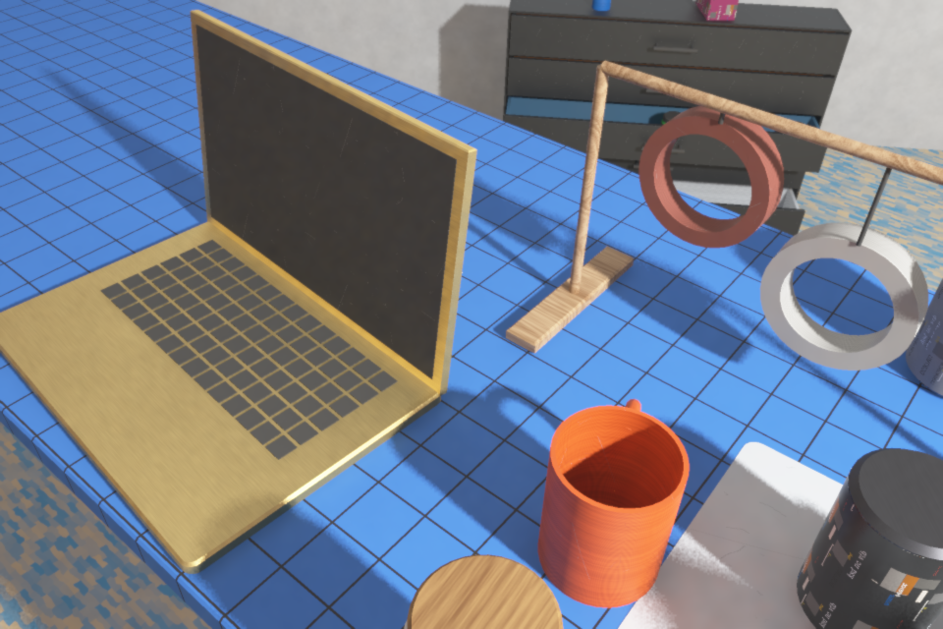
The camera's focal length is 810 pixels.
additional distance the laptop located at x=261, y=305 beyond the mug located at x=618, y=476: 162 millimetres
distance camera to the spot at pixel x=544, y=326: 684 millimetres
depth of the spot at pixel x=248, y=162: 700 millimetres
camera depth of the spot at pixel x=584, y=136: 2156 millimetres
